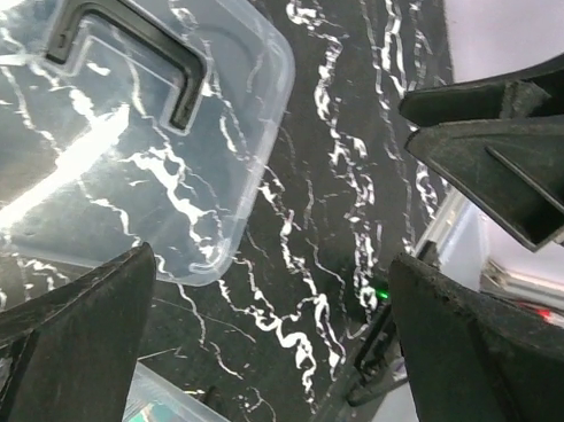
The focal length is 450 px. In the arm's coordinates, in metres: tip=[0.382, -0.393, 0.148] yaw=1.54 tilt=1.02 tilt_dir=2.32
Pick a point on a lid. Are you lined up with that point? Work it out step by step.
Lid: at (102, 87)
Where the gripper would land, going straight down: (85, 198)
Offset right in the image ≈ 0.014 m
Offset up in the image ≈ 0.055 m
Image right, in the arm's axes = (cos(yaw), sin(yaw)) = (cos(1.54), sin(1.54)) = (0.031, 1.000)
Image up, in the arm's axes = (-sin(yaw), cos(yaw)) = (-1.000, 0.031)
Move = offset right × image right + offset up × image up = 0.014 × (0.031, 1.000) + 0.055 × (-1.000, 0.031) = (-0.055, 0.016) m
Target = tip + move = (0.382, -0.393) + (-0.055, 0.016) = (0.327, -0.377) m
Length of the move = √((-0.055)² + 0.016²) = 0.057 m
Lined up (within 0.02 m)? 0.057 ≥ 0.02, so no
